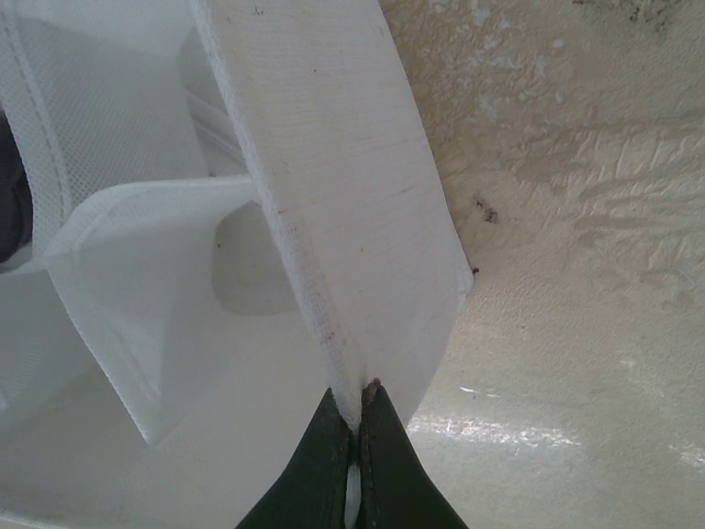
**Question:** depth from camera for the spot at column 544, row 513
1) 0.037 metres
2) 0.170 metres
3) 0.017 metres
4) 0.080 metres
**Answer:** 2)

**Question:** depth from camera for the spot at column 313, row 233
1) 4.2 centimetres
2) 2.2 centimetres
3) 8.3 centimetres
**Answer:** 3)

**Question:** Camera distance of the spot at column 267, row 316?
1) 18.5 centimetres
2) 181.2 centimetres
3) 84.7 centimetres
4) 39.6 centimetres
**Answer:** 1)

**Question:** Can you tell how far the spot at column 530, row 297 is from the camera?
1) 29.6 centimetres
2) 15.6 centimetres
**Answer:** 2)

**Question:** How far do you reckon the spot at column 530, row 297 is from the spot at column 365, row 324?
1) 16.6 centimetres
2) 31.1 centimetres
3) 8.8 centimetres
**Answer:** 3)

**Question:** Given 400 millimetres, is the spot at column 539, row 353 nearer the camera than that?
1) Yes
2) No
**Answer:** 1)

